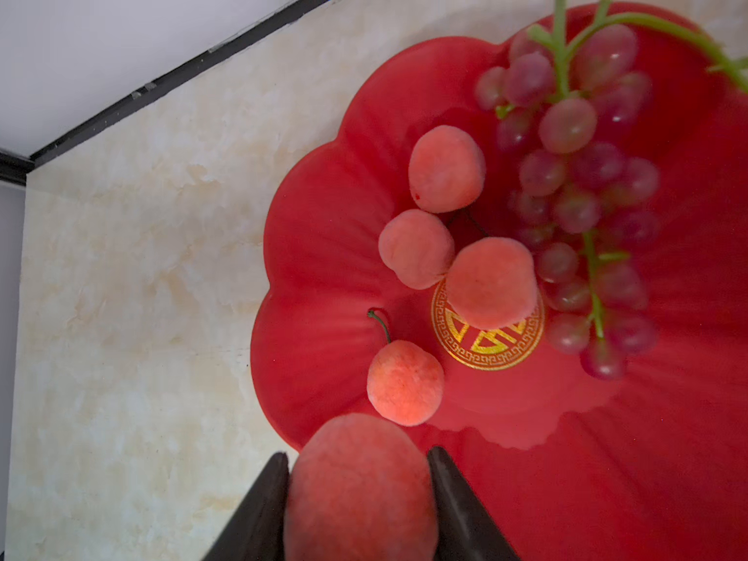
<question>In photo terms, if a rope tied to the red flower-shaped fruit bowl at 666,476 is pulled rightwards, does the red flower-shaped fruit bowl at 666,476 move toward the centre or away from the centre?
1) away from the centre
2) toward the centre</question>
<answer>1</answer>
<question>From which side should air be blown at the red flower-shaped fruit bowl at 666,476 to move it away from the photo's middle, left or right?
1) left
2) right</question>
<answer>1</answer>
